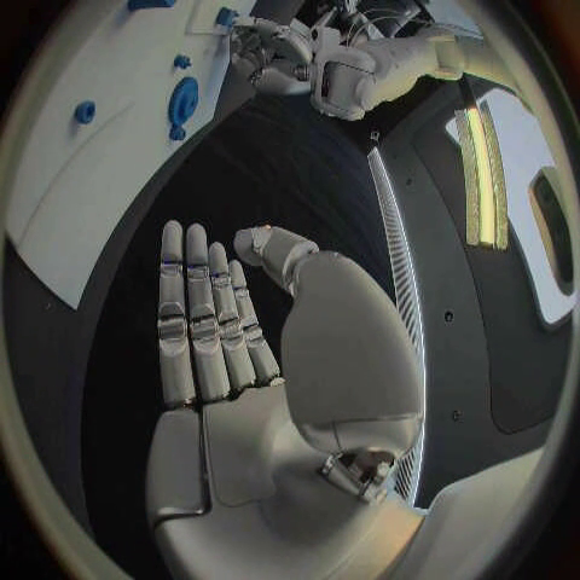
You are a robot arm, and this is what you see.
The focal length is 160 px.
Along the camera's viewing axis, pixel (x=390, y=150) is 192.5 centimeters out.
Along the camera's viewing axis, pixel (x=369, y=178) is 210.5 centimeters out.
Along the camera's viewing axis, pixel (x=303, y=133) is 135.3 centimeters out.
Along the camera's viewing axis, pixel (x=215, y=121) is 31.2 centimeters out.
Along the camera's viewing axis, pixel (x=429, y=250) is 129.0 centimeters out.
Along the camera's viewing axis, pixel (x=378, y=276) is 145.6 centimeters out.
